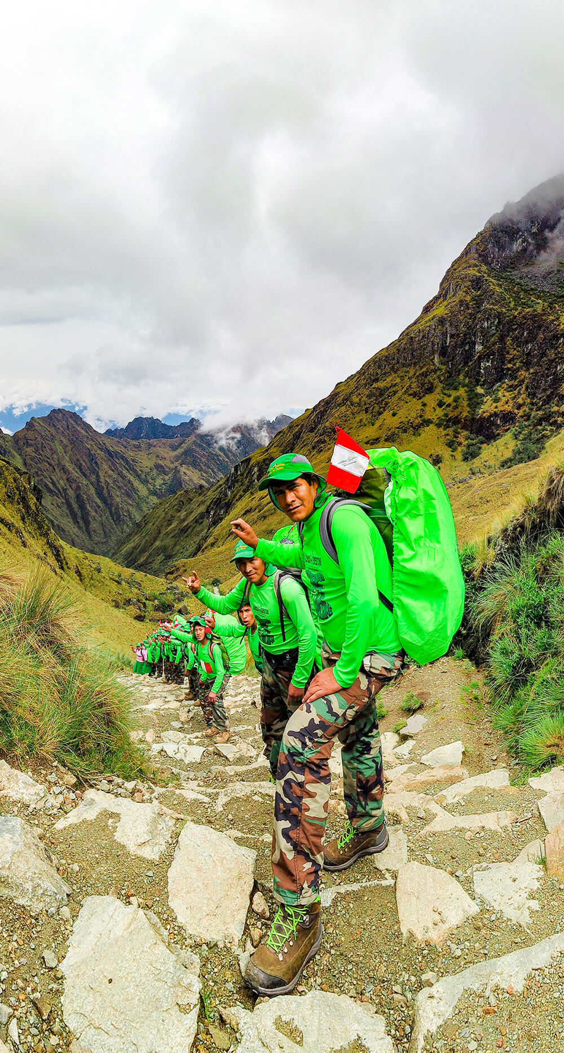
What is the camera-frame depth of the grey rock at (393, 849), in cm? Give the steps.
Edges: (391, 826), (391, 871)
Physical span across the line of sight ≈ 37.7 cm
Apparent span = 871 − 826 = 45 px
Focal length ≈ 460 px
Distance from the camera = focal length × physical span ÷ apparent span = 460 × 37.7 ÷ 45 = 385.4 cm
